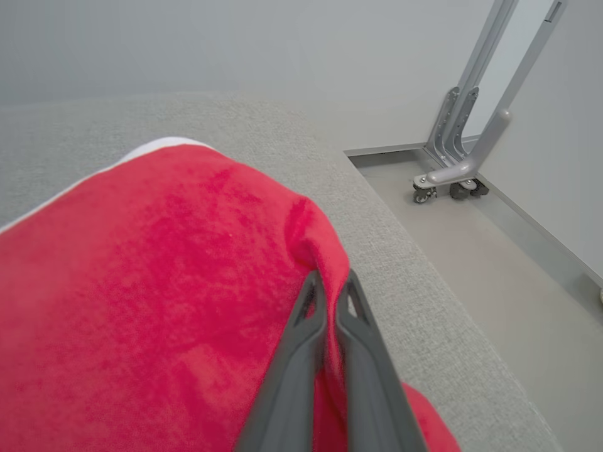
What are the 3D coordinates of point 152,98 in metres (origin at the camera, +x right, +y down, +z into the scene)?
(-0.136, -0.117, 0.302)

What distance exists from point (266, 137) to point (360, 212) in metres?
0.11

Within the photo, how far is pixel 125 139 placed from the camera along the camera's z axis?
0.25m

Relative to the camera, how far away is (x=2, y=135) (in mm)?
237

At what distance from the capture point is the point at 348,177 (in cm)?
24.7

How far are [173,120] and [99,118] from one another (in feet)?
0.18

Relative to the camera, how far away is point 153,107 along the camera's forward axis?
28.8cm

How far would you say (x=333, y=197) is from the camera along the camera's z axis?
0.744ft

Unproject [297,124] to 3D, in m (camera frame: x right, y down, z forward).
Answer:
(-0.004, -0.094, 0.298)

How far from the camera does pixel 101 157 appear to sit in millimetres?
226

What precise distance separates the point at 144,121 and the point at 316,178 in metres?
0.15

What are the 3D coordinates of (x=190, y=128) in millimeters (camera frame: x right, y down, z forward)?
(-91, -80, 268)

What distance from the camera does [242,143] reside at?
0.854 ft

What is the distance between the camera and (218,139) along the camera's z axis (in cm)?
26.0

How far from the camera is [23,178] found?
203 millimetres
